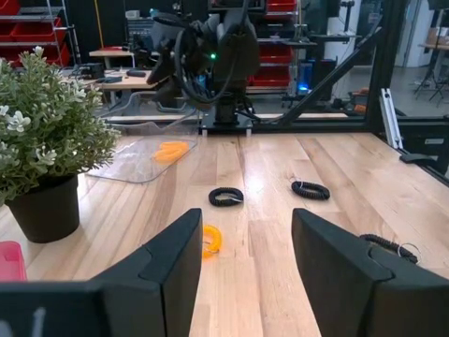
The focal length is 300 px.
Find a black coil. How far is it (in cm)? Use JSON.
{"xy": [232, 192], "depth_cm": 48.9}
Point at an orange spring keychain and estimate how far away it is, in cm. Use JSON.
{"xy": [211, 233], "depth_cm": 39.6}
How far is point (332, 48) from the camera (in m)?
4.509
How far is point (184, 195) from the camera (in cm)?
49.6
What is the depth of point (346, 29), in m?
4.404
